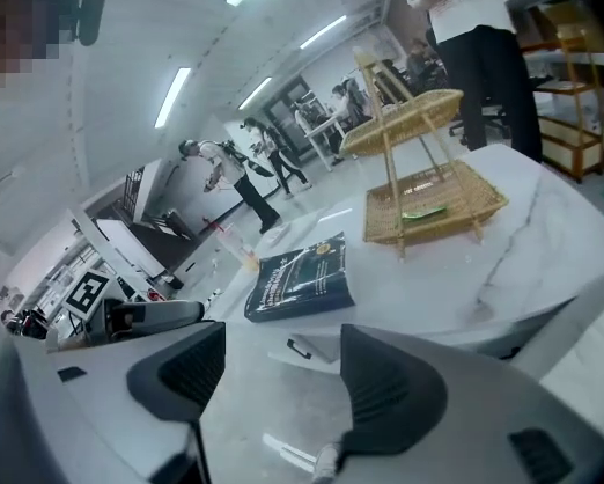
The dark blue book located at <302, 277> or the surface at <312, 222>, which one's closer? Reply in plain English.
Of the surface at <312, 222> and the dark blue book located at <302, 277>, nearest the camera position is the dark blue book located at <302, 277>.
Could you estimate how far the surface at <190, 293> is from the camera (metres)? Round it. Reply in plain English.
The camera depth at the surface at <190, 293> is 2.3 metres.
I want to know how far the surface at <134, 276> is from the camera. Give it in metres. Round it. Reply in plain English.
From the lens, the surface at <134, 276> is about 2.2 metres away.
How far is the surface at <148, 133> from me, looking through this camera (metres)? Round it. Reply in plain English.
The photo places the surface at <148, 133> at a depth of 2.4 metres.
How far off is the surface at <253, 263> from whoever took this picture (metres)? Round it. Reply in plain English.
The distance from the camera to the surface at <253, 263> is 0.6 metres.
Which sits closer to the camera, the surface at <237, 101> or the surface at <135, 328>, in this frame? Reply in plain English.
Of the surface at <237, 101> and the surface at <135, 328>, the one in front from the camera's view is the surface at <135, 328>.
